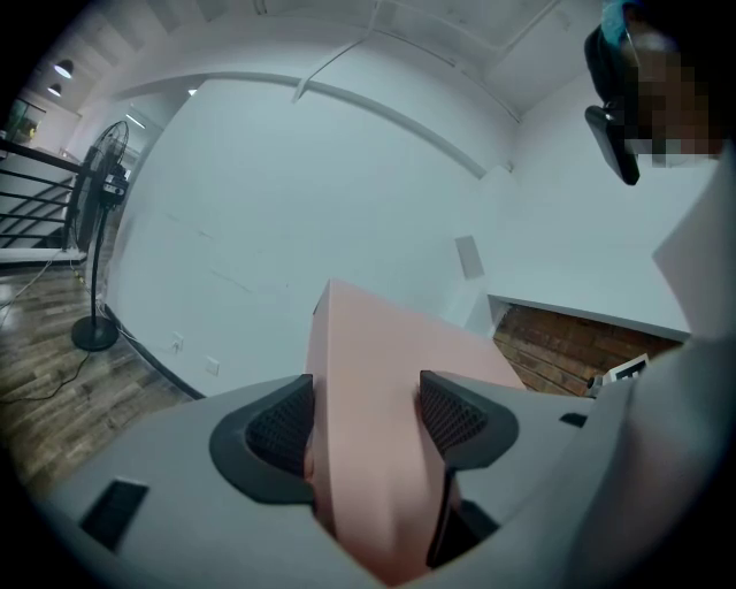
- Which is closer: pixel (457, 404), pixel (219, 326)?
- Going with pixel (457, 404).
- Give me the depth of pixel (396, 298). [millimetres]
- Depth: 858mm.
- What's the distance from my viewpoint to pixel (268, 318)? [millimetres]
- About 782mm.
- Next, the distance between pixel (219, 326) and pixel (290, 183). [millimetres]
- Straight line: 817mm.
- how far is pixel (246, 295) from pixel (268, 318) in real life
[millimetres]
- That's roughly 158mm.
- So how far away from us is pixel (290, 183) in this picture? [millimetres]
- Its depth is about 733mm.
